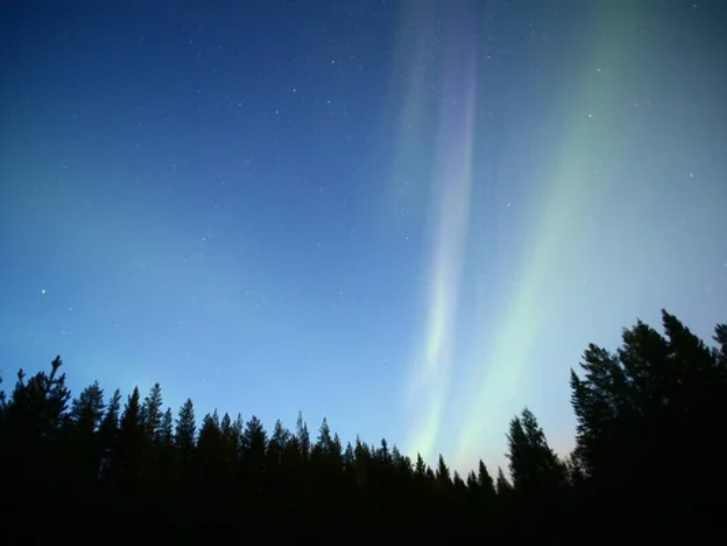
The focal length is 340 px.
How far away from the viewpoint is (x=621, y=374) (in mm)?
39555

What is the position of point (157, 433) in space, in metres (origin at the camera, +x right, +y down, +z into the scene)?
(-35.31, 27.31, 56.71)

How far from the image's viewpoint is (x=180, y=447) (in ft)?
181

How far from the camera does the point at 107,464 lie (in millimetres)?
43510

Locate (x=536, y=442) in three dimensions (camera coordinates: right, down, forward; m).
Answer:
(28.73, 28.28, 56.49)

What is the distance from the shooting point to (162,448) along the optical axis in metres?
56.7

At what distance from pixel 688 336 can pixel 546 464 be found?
29.0m

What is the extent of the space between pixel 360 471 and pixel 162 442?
41325mm

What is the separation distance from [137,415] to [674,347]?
65.9 meters

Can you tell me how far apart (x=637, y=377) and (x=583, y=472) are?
1996cm

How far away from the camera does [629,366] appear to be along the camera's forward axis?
39.0 metres

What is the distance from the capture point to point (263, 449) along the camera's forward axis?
58293mm

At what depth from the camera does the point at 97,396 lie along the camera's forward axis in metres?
49.0

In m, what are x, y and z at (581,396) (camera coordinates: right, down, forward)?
(29.76, 16.88, 46.50)

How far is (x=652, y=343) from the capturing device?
35745mm

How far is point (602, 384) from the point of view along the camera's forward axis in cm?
4157
